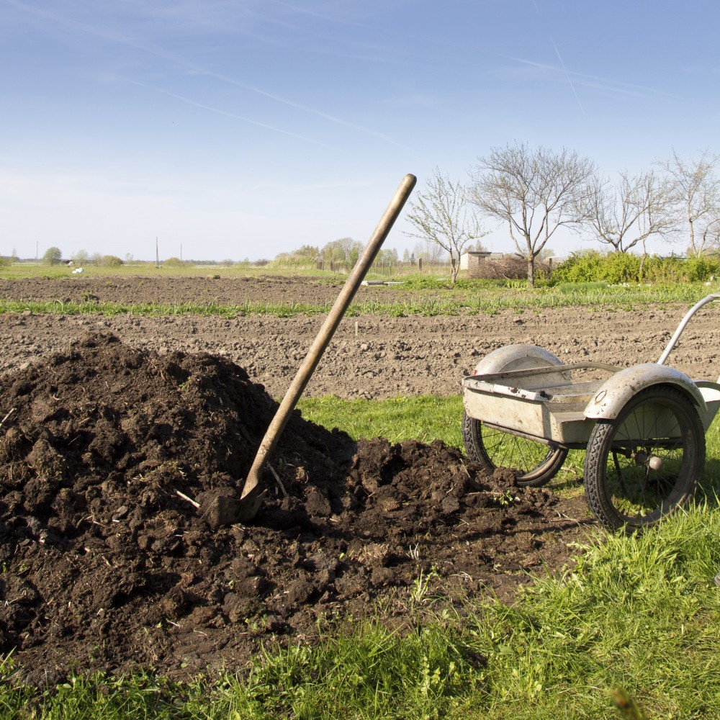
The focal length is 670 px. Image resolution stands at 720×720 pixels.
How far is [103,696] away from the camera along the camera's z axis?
7.80 feet

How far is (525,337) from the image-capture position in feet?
41.0

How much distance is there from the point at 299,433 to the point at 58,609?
2.04 metres

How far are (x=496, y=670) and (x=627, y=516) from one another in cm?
160

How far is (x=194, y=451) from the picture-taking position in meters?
3.79

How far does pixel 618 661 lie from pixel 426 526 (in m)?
1.26

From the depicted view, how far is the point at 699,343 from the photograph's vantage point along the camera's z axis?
1196 cm

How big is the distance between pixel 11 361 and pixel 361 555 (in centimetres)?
795

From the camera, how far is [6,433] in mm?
3623

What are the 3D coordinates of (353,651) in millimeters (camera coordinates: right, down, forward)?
(-24, 1128, 2607)

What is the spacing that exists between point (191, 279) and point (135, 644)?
28767 millimetres

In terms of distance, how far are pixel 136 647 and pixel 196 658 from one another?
0.86 ft

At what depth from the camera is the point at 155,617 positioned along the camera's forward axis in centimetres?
285

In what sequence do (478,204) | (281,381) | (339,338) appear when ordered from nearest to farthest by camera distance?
(281,381) → (339,338) → (478,204)

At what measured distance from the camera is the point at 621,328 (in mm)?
13617

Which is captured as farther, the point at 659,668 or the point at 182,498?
the point at 182,498

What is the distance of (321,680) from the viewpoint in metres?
2.52

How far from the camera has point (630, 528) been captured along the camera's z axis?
3.88 meters

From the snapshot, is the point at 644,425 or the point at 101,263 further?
the point at 101,263

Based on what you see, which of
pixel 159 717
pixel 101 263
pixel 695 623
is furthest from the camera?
pixel 101 263

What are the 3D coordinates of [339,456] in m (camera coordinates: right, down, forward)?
(-0.14, 0.65, 4.56)

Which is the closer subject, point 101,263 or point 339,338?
point 339,338

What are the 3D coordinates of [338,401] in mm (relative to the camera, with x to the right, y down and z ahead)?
(-245, 477, 7750)
